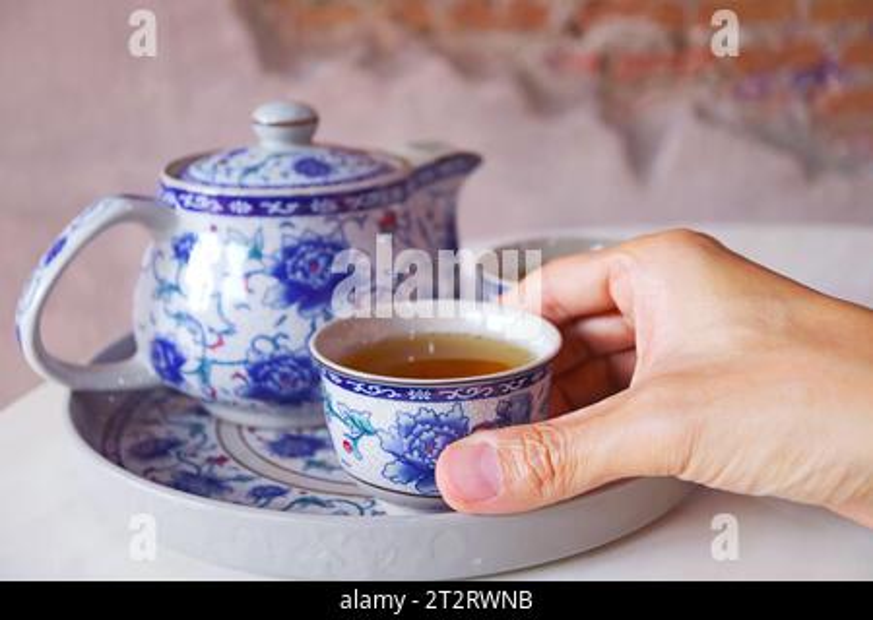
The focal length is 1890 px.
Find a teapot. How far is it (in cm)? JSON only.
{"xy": [253, 262], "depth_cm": 58.7}
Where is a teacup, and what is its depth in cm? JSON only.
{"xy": [420, 407], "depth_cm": 52.1}
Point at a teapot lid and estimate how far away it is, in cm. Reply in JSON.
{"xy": [286, 157], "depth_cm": 59.9}
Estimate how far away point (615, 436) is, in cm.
50.4
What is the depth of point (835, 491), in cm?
51.2
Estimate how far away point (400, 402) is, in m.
0.52
